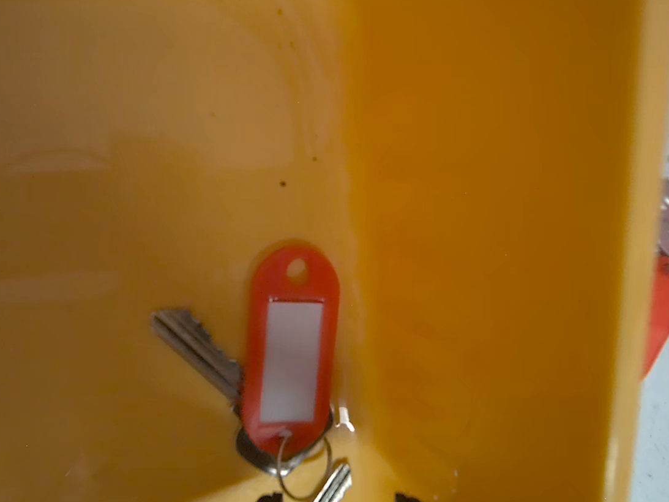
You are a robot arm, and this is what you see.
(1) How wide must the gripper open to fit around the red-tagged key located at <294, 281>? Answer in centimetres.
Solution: 2.3 centimetres
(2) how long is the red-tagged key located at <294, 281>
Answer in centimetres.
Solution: 4.8 centimetres
